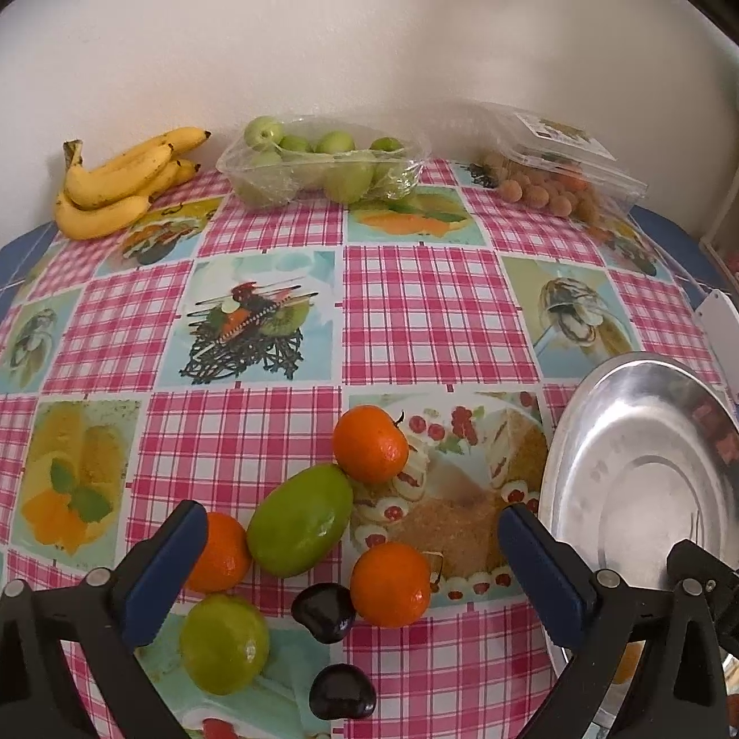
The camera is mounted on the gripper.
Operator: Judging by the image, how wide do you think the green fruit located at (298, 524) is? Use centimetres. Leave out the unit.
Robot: 3.4
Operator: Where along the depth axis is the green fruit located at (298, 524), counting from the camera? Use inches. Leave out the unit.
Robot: 5.2
